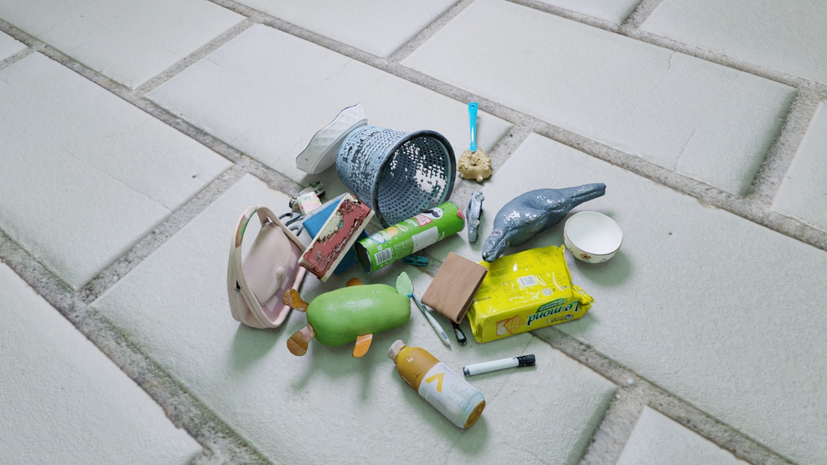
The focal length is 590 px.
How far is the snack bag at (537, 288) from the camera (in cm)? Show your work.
Edge pixels: (470, 328), (591, 297)
True span ≈ 23.6 cm
Span in the image = √((591 - 470)² + (328 - 297)²) = 125 px
Distance from the camera = focal length × true span / span in the image = 590 × 23.6 / 125 = 111.4 cm
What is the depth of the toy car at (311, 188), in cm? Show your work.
Edge pixels: (292, 209), (321, 182)
True span ≈ 9.1 cm
Span in the image = √((321 - 292)² + (209 - 182)²) = 40 px
Distance from the camera = focal length × true span / span in the image = 590 × 9.1 / 40 = 134.2 cm
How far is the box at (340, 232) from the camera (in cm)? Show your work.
Edge pixels: (349, 193), (315, 275)
True span ≈ 17.2 cm
Span in the image = √((349 - 315)² + (275 - 193)²) = 89 px
Distance from the camera = focal length × true span / span in the image = 590 × 17.2 / 89 = 114.0 cm
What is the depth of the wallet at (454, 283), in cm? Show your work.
Edge pixels: (471, 261), (439, 313)
True span ≈ 11.4 cm
Span in the image = √((471 - 439)² + (313 - 261)²) = 61 px
Distance from the camera = focal length × true span / span in the image = 590 × 11.4 / 61 = 110.3 cm
